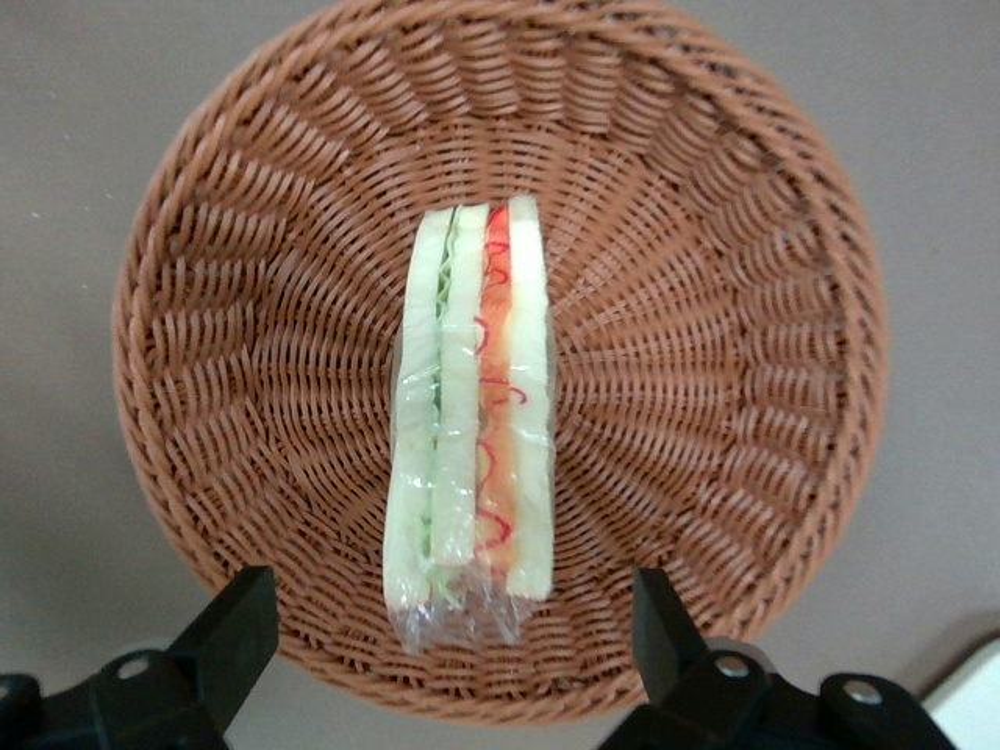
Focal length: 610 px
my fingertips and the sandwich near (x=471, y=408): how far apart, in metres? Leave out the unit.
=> 0.049
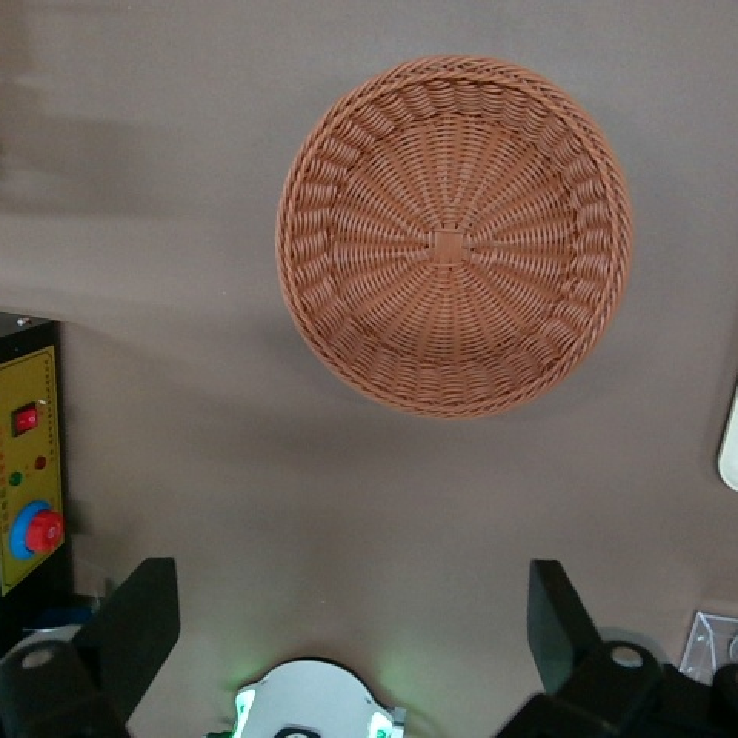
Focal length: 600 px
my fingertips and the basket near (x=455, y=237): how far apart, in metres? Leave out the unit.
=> 0.409
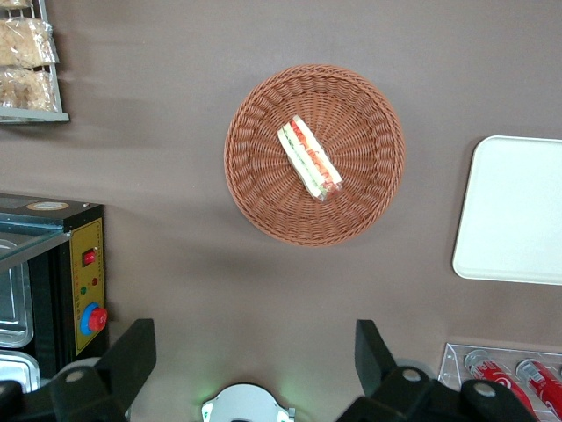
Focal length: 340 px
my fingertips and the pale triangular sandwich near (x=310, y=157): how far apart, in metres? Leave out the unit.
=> 0.381
